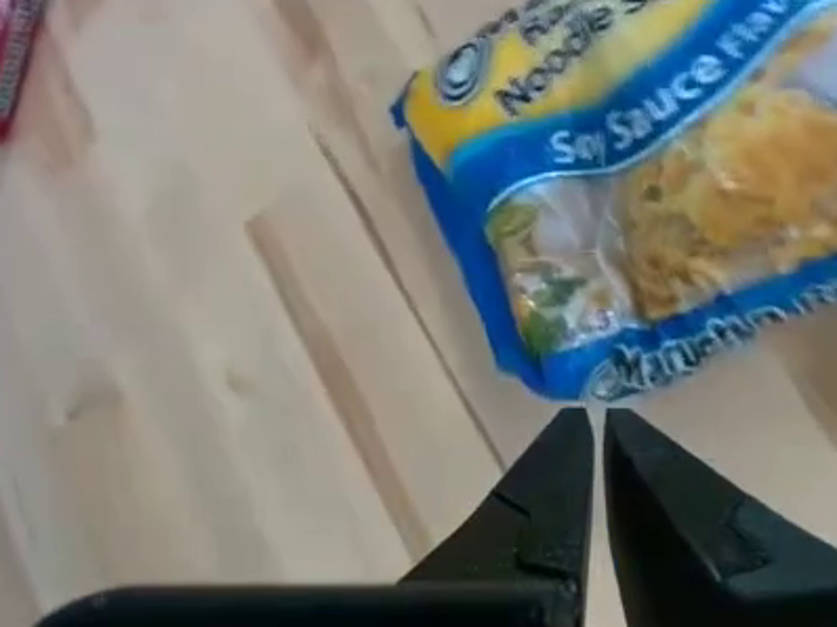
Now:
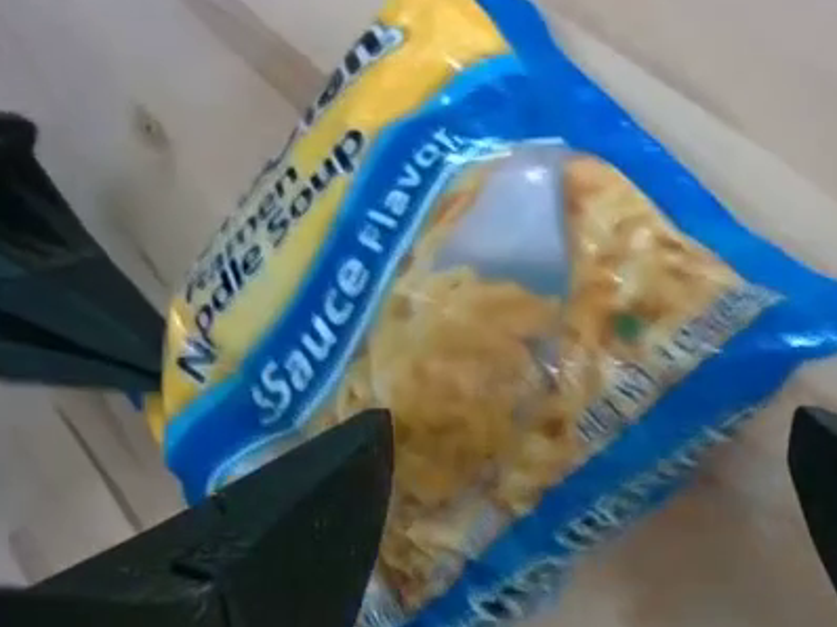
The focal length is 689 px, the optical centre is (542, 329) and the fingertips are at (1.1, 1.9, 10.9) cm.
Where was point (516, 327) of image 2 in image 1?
out of view
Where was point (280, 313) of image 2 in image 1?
[629, 76]
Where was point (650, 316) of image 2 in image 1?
out of view
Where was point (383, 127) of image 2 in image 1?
out of view
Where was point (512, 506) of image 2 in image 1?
[778, 265]
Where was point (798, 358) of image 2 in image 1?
out of view
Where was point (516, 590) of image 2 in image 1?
[737, 326]
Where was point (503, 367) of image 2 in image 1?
[818, 170]
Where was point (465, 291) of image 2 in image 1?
[804, 109]
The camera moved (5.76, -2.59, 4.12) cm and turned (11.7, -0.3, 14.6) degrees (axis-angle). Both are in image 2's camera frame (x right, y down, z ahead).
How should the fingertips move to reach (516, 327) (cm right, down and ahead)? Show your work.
Match in image 1: out of view, so can't triangulate
Estimated depth ≈ 11.2 cm
Right of the camera = (x − centre x) × depth / focal length = (516 − 542) × 11.2 / 689 = -0.4 cm
Down from the camera = (y − centre y) × depth / focal length = (327 − 329) × 11.2 / 689 = 0.0 cm
From the fingertips = (right, down, depth) − fingertips = (-0.4, 0.0, 11.2) − (1.1, 1.9, 10.9) = (-1.5, -1.9, 0.3) cm
Would closing now pinch that exact spot? maybe
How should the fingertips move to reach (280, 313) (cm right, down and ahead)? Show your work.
Match in image 1: (629, 76)
Lens distortion: small
Without the rotation = (629, 76) rotated by (-11.7, 0.3, -14.6) degrees = (582, 212)
Shift in x = 582 − 280 = 302 px
Pixels from centre = 582 − 542 = 40 px
Depth = (focal length × move right − pixels from centre × move ahead) / shift = (689 × 5.76 − 40 × 4.12) / 302 = (3968.64 − 164.8) / 302 = 3803.84 / 302 = 12.6 cm
Right of the camera = (x − centre x) × depth / focal length = (280 − 542) × 12.6 / 689 = -4.8 cm
Down from the camera = (y − centre y) × depth / focal length = (313 − 329) × 12.6 / 689 = -0.3 cm
From the fingertips = (right, down, depth) − fingertips = (-4.8, -0.3, 12.6) − (1.1, 1.9, 10.9) = (-5.9, -2.2, 1.7) cm
Would closing now pinch that exact spot? no
